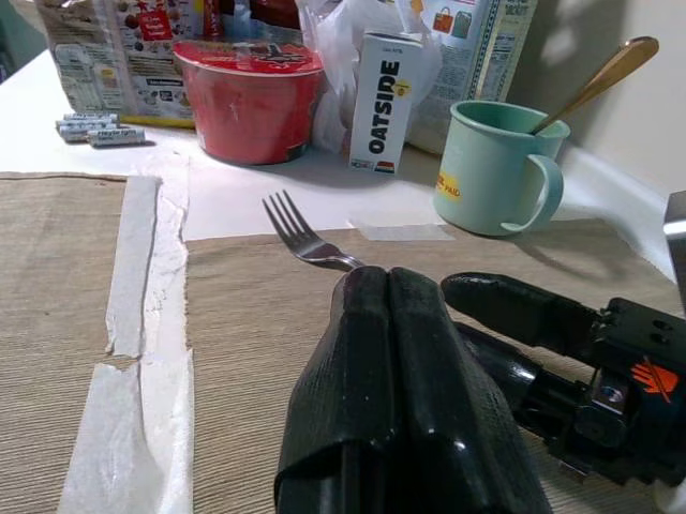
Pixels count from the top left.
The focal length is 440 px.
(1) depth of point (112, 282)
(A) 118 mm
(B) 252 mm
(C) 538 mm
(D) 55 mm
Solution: B
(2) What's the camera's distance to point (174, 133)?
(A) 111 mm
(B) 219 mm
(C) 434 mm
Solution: C
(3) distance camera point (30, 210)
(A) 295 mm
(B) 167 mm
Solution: A
